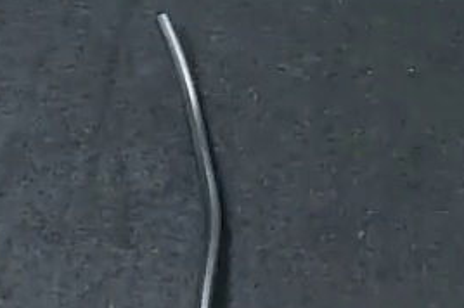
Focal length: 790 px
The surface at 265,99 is 0.0cm above the tabletop.
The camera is 18.9cm above the tabletop.
